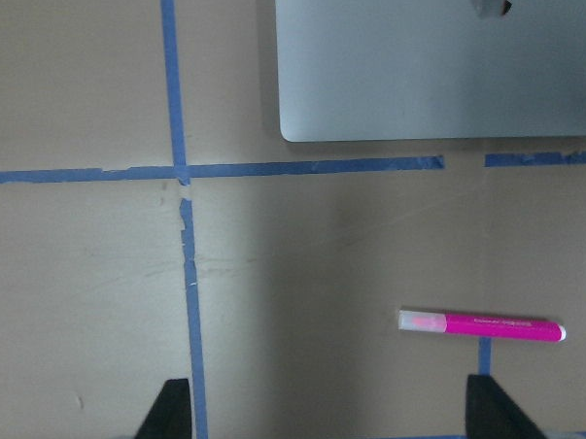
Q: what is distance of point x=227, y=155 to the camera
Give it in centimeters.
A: 35.4 cm.
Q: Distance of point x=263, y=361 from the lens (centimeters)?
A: Point x=263, y=361 sits about 37.7 cm away.
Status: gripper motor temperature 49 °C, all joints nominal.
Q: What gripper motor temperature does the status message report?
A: 49 °C
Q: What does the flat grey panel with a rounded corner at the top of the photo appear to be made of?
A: Possibly metal or plastic
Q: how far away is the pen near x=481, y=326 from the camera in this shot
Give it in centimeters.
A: Roughly 36.3 cm.
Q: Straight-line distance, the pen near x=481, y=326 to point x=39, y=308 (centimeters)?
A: That's roughly 36.3 cm.
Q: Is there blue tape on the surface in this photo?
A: Yes, there is blue tape on the surface.
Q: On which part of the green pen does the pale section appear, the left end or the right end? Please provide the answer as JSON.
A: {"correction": "The pen is pink, not green.", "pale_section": "left end"}
